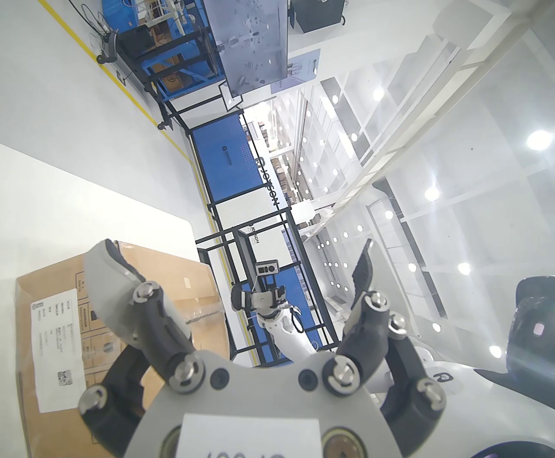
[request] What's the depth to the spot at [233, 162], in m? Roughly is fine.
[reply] 3.6 meters.
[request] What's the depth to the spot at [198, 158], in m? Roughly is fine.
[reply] 3.6 meters.
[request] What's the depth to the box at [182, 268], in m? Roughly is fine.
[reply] 0.4 meters.
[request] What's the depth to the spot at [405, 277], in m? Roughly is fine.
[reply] 4.8 meters.
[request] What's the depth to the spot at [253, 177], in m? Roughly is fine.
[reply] 3.5 meters.
